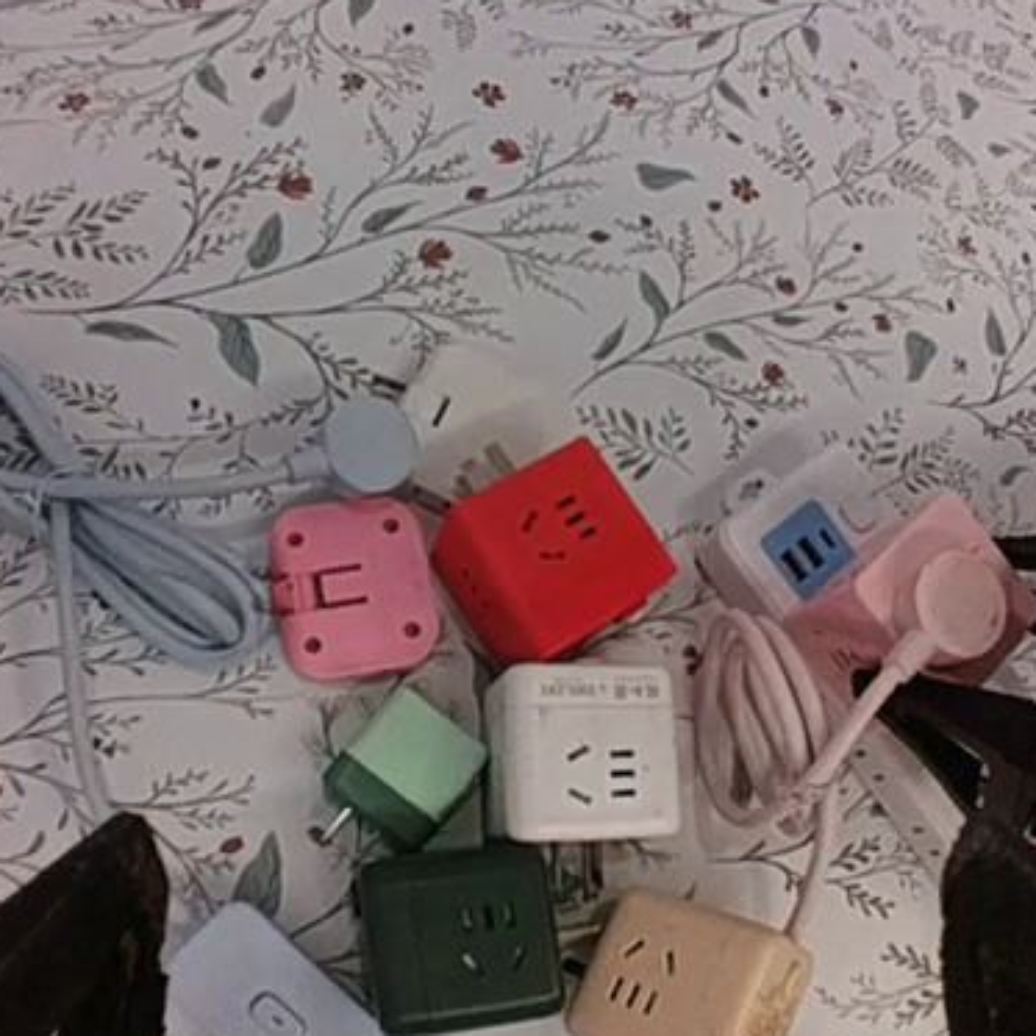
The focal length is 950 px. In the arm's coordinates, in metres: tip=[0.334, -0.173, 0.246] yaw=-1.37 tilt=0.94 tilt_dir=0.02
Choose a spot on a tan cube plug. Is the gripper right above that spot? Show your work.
Tan cube plug: pixel (692, 990)
Going straight down, the gripper lands at: (397, 863)
Offset right in the picture ≈ 0.089 m
Offset up in the picture ≈ -0.041 m
Picture right, in the arm's axes = (cos(yaw), sin(yaw)) = (cos(-1.37), sin(-1.37)) = (0.199, -0.980)
Picture up, in the arm's axes = (-sin(yaw), cos(yaw)) = (0.980, 0.199)
Move = offset right * picture right + offset up * picture up = 0.089 * (0.199, -0.980) + (-0.041) * (0.980, 0.199) = (-0.022, -0.095) m
New position = tip + move = (0.334, -0.173) + (-0.022, -0.095) = (0.312, -0.268) m
Distance to move = sqrt((-0.022)^2 + (-0.095)^2) = 0.098 m
Lined up (within 0.02 m)? 0.098 >= 0.02, so no
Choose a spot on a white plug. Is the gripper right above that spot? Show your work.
White plug: pixel (581, 734)
Going straight down, the gripper lands at: (397, 863)
Offset right in the picture ≈ 0.055 m
Offset up in the picture ≈ 0.042 m
Picture right, in the arm's axes = (cos(yaw), sin(yaw)) = (cos(-1.37), sin(-1.37)) = (0.199, -0.980)
Picture up, in the arm's axes = (-sin(yaw), cos(yaw)) = (0.980, 0.199)
Move = offset right * picture right + offset up * picture up = 0.055 * (0.199, -0.980) + 0.042 * (0.980, 0.199) = (0.052, -0.046) m
New position = tip + move = (0.334, -0.173) + (0.052, -0.046) = (0.386, -0.219) m
Distance to move = sqrt(0.052^2 + (-0.046)^2) = 0.069 m
Lined up (within 0.02 m)? 0.069 >= 0.02, so no
